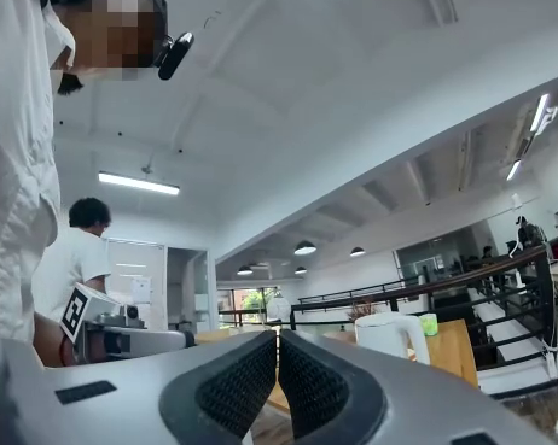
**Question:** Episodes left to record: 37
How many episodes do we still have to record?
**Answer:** There are 37 episodes left to record.

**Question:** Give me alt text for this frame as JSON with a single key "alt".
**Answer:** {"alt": "Wrist-level view past dark gripper fingers into a bright white room with people in white shirts, hanging lamps and a dark railing"}

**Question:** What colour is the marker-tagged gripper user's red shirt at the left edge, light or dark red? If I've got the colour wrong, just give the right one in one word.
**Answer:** White

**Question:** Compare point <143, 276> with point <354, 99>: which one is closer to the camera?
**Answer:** Point <354, 99>.

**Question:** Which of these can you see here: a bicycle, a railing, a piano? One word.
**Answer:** Railing

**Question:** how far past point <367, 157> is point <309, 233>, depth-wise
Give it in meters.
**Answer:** About 5.11 m.

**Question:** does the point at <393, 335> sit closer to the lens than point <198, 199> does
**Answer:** Yep.

